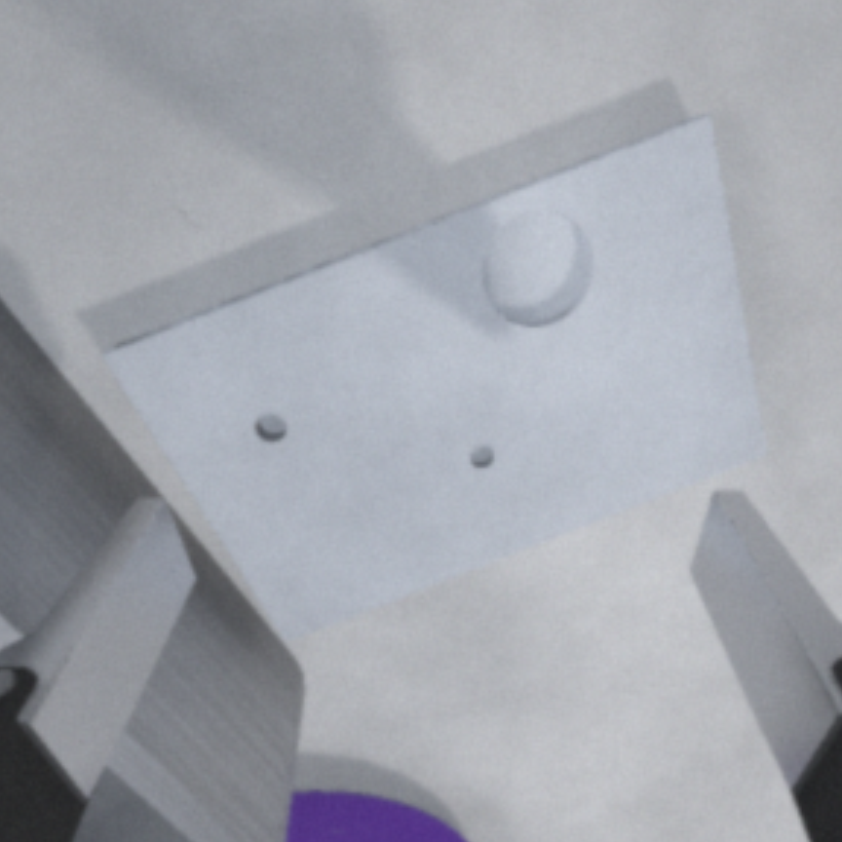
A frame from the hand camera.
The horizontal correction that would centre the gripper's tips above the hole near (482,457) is 2 cm.
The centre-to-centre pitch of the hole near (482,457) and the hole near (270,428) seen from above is 6 cm.
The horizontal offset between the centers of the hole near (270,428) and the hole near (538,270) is 8 cm.
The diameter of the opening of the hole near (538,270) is 3 cm.
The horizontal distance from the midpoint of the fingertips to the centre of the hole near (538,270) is 6 cm.
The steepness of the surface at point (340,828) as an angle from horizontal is 3 deg.
